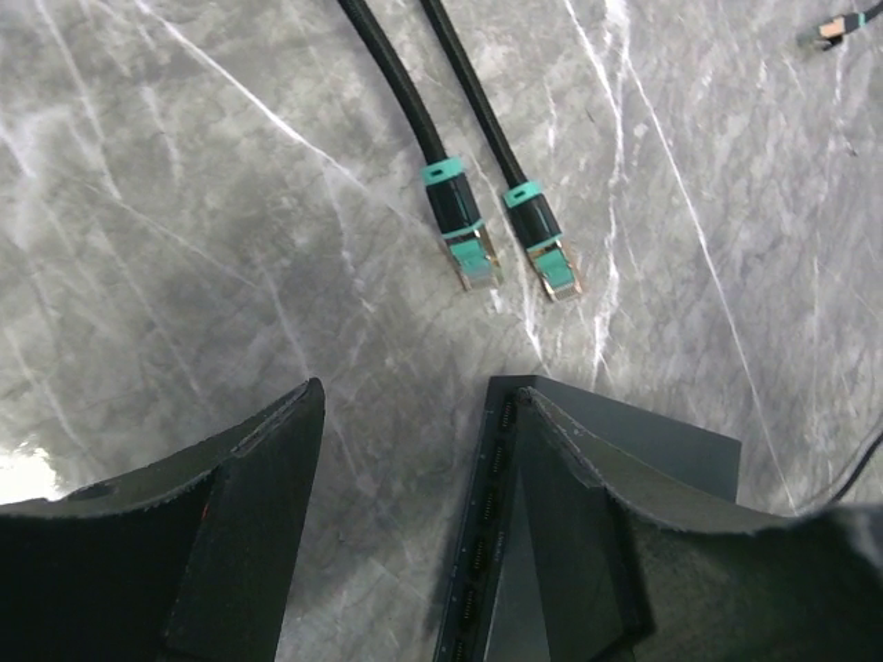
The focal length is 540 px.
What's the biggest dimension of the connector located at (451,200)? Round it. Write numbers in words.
four centimetres

